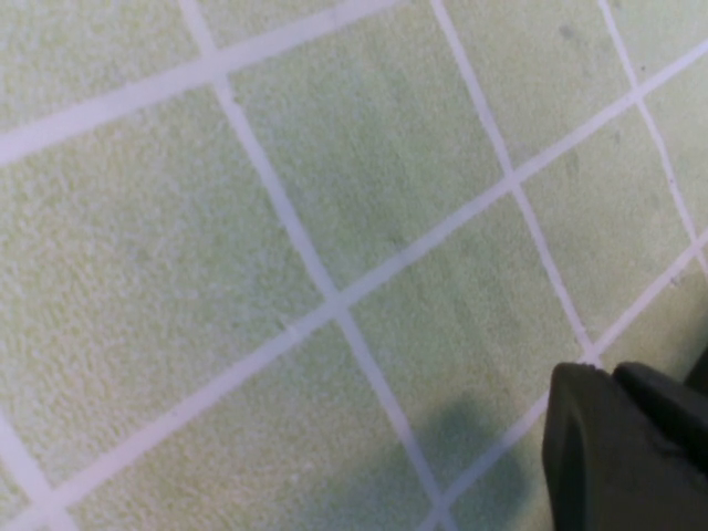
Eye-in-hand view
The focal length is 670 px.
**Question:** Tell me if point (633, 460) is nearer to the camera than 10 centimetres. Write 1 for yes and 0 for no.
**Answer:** 1

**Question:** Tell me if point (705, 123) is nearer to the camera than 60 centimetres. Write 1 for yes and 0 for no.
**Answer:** 1

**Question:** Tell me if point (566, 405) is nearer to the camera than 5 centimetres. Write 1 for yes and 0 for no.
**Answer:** 0

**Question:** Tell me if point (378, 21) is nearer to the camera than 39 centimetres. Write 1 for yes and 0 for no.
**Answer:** 1

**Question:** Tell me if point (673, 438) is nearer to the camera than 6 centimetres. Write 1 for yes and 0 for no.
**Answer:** 0

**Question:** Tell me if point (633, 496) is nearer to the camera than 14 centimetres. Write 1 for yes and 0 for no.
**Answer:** 1

